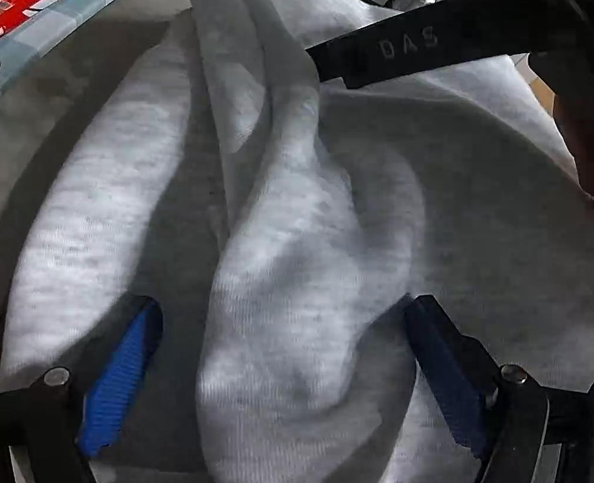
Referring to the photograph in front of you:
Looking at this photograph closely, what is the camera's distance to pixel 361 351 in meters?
0.101

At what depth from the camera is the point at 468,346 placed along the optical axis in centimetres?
8.4

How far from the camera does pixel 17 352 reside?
7.3 centimetres

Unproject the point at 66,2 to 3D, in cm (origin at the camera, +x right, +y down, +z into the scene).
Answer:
(-27.0, -27.0, 28.9)

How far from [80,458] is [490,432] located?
0.080 metres

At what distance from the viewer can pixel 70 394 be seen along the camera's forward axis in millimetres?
63

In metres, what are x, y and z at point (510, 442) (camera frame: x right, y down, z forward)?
(0.040, 0.039, 0.052)

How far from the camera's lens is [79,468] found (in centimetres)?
4.5

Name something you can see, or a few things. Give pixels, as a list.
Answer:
- light grey garment (283, 170)

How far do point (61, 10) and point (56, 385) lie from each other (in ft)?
1.375

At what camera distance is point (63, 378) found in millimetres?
65

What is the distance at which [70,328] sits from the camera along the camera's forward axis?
84 millimetres

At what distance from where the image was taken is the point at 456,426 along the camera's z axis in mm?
74
